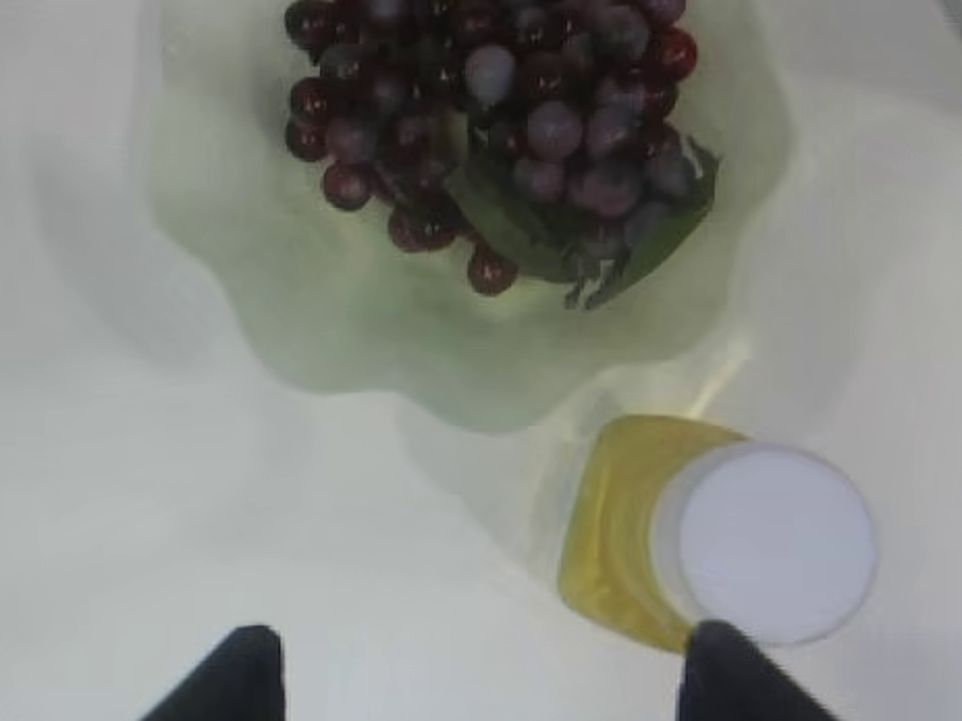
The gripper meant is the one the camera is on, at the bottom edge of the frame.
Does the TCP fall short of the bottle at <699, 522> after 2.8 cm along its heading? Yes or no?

Yes.

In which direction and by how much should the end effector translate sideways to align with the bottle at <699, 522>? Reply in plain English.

The side-to-side move that centers the gripper on the bottle at <699, 522> is 4.1 cm right.

